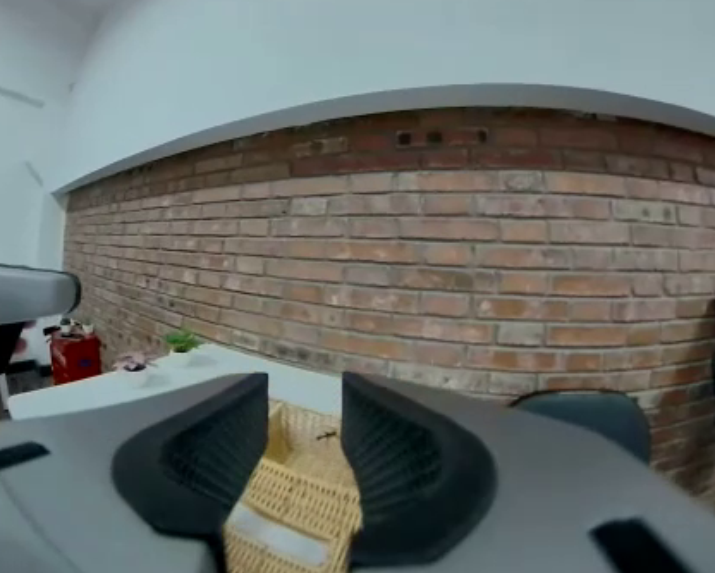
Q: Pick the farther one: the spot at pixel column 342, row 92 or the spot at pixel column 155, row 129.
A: The farther one is the spot at pixel column 155, row 129.
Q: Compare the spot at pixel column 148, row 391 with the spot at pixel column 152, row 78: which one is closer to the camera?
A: Looks like the spot at pixel column 148, row 391.
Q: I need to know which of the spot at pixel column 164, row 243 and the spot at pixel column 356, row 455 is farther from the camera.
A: The spot at pixel column 164, row 243 is the farther one.
